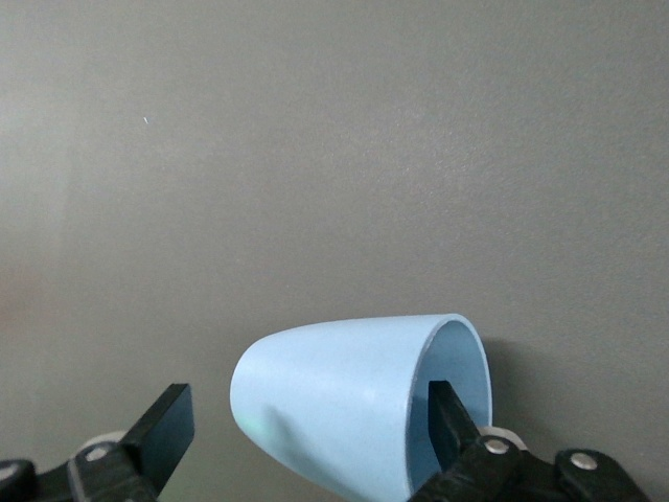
1. Between the spot at pixel (490, 311) and the spot at pixel (150, 441), what's closest to the camera?
The spot at pixel (150, 441)
2. Between the spot at pixel (179, 59) and the spot at pixel (84, 88), what's closest to the camera?
The spot at pixel (179, 59)
3. Between the spot at pixel (527, 409) and the spot at pixel (492, 434), what's closest to the camera?
The spot at pixel (492, 434)
4. Give me the depth of the spot at pixel (618, 226).
16.0 centimeters
5. how far is the spot at pixel (150, 441) from the spot at pixel (84, 88) in real life
44.3 centimeters
6. Give an estimate of the distance between the spot at pixel (618, 226) and the spot at pixel (527, 409).
8.4 centimeters
7. Now find how far the spot at pixel (179, 59) is from the spot at pixel (492, 434).
35.4 centimeters
